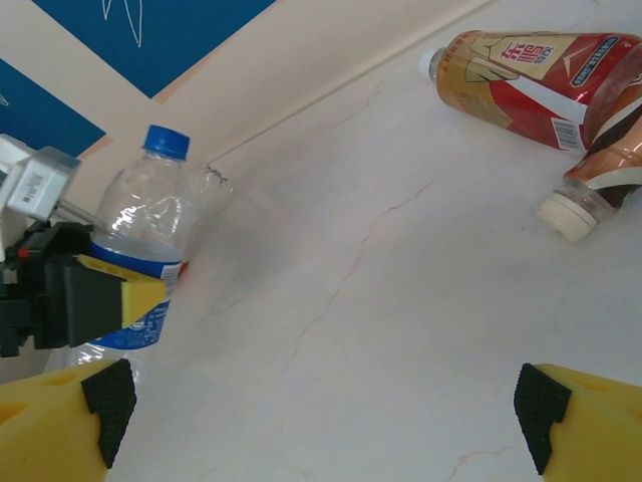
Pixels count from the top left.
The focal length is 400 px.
Question: If the picture were flipped upside down, would the white cap at column 568, row 216 be above the red label at column 532, row 75?
Options: yes | no
Answer: yes

Question: If the two vertical halves of the frame changed places, would the red label at column 532, row 75 be found to the left of the centre line?
Options: yes | no
Answer: yes

Question: Pushing the white cap at column 568, row 216 leftward: does that bring it nearer the image centre?
Options: yes | no
Answer: yes

